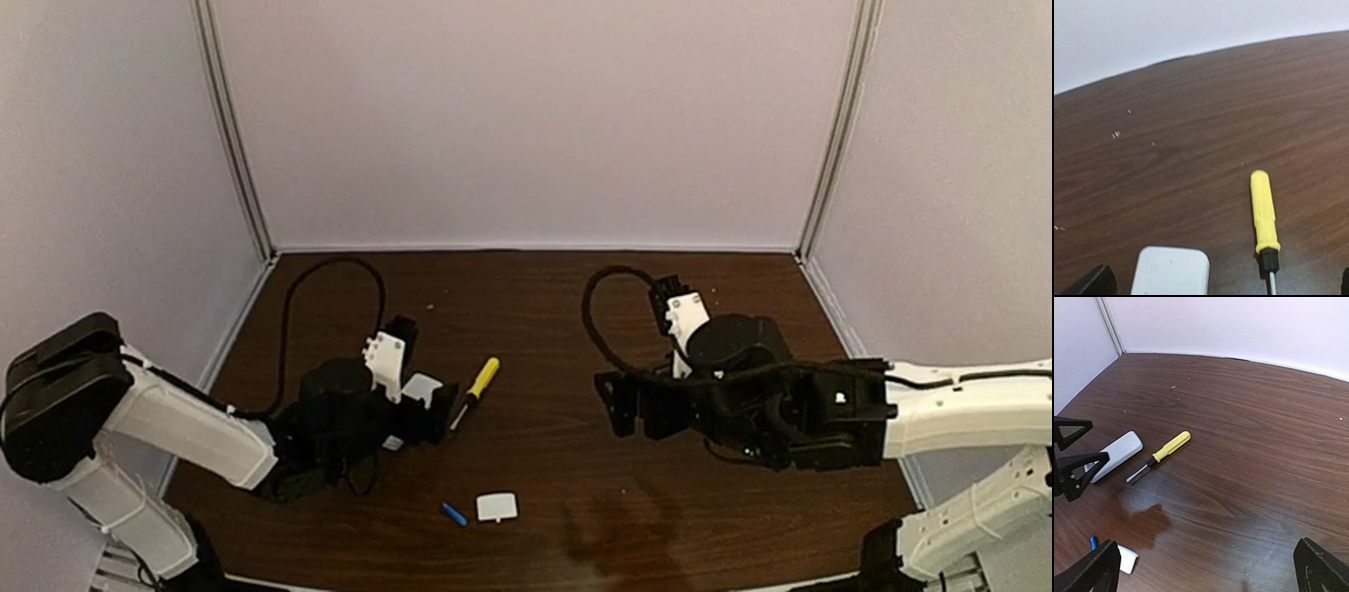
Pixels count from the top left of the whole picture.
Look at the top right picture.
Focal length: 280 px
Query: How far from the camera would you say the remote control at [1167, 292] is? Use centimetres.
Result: Measured from the camera, the remote control at [1167, 292] is 17.1 cm away.
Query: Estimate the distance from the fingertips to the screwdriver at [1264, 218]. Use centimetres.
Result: The gap between the jaw tips and the screwdriver at [1264, 218] is about 12.8 cm.
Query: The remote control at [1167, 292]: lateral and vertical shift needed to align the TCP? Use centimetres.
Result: Relative to where the gripper currently aims, the remote control at [1167, 292] lies 4.2 cm to the left and 7.9 cm down.
